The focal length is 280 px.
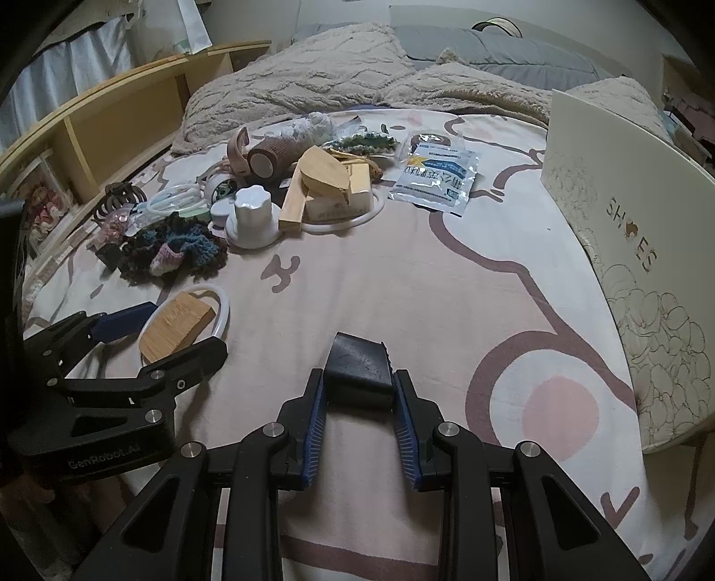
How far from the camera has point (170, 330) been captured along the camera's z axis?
148 millimetres

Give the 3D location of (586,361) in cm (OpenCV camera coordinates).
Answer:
(12.3, 2.9, 11.1)

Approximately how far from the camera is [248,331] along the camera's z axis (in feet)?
0.491

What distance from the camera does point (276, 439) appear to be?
72mm

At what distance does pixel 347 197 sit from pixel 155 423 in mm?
175

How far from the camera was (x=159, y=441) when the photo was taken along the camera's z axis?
0.072 m

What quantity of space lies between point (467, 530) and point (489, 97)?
22.21 inches

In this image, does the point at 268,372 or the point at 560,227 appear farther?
the point at 560,227

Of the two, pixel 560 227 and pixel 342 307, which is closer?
pixel 342 307

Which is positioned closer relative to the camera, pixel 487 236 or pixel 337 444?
pixel 337 444

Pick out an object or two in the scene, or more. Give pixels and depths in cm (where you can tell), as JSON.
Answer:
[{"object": "ring", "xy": [224, 309]}, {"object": "tile", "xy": [174, 324], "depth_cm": 15.0}, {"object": "small black block", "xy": [360, 362], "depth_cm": 10.9}, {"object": "white shoe box", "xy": [626, 215]}]

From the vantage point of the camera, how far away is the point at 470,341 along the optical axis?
0.429 ft

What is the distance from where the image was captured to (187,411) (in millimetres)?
120

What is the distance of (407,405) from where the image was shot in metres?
0.093

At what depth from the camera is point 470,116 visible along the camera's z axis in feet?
1.161

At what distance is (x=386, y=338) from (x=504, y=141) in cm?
37.1

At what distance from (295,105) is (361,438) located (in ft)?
2.156

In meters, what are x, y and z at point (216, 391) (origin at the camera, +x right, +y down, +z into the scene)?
(-0.075, 0.043, 0.126)
